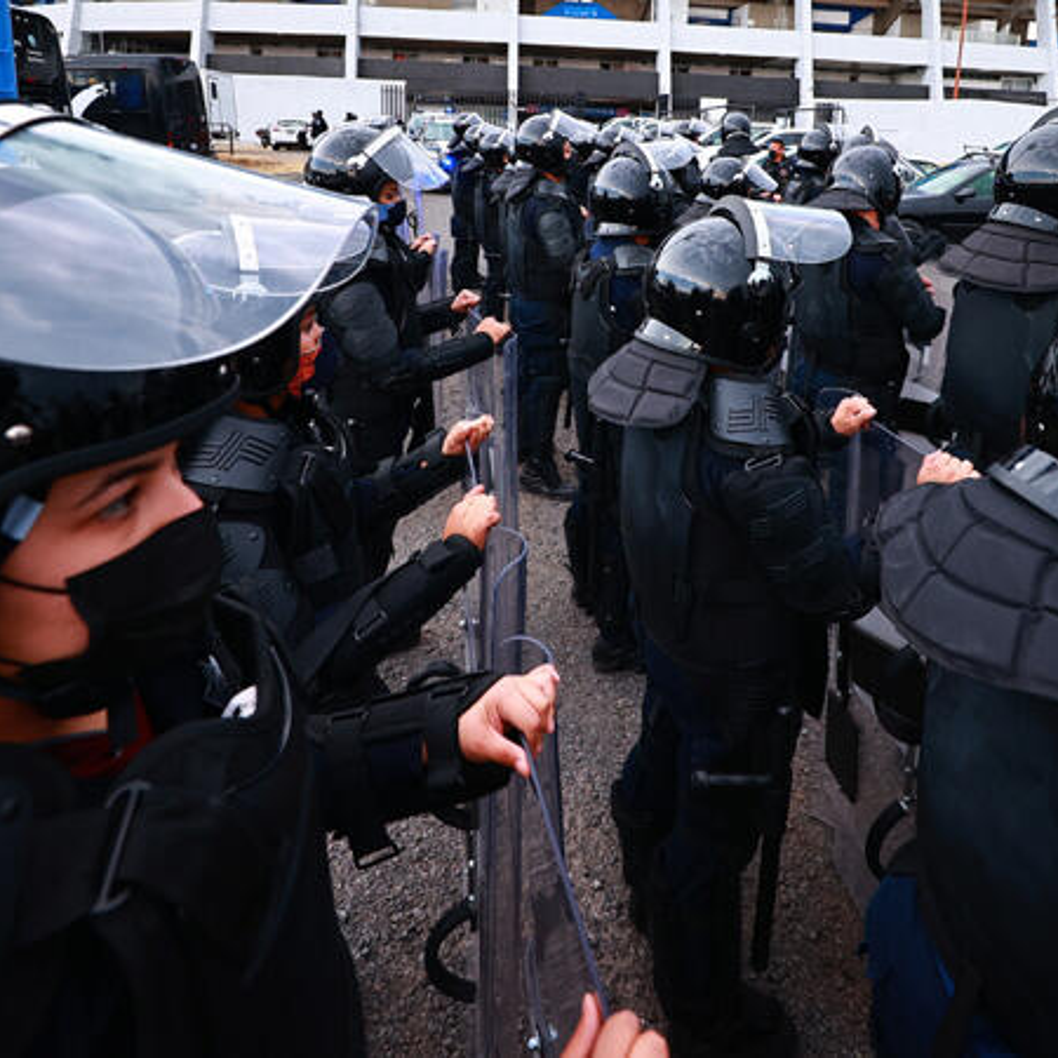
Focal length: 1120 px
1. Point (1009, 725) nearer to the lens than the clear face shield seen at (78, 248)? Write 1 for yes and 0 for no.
0
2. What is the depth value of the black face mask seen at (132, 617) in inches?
21.7 inches.
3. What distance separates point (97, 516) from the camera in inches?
21.3 inches.
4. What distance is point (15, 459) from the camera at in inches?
19.8 inches.
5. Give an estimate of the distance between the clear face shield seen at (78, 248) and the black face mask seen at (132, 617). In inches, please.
7.0 inches.
